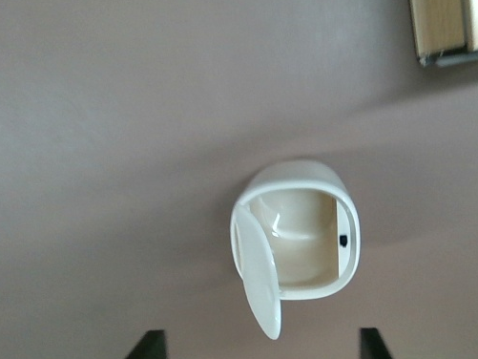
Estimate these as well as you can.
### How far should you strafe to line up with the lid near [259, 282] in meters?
Left 0.023 m

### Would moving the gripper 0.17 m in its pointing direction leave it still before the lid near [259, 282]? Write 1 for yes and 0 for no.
1

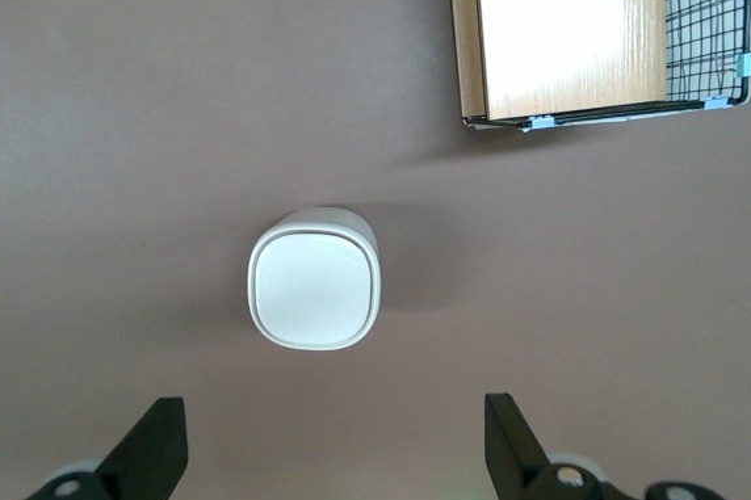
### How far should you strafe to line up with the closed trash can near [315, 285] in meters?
Left 0.048 m

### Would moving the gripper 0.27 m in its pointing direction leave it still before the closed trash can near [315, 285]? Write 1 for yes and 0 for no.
1

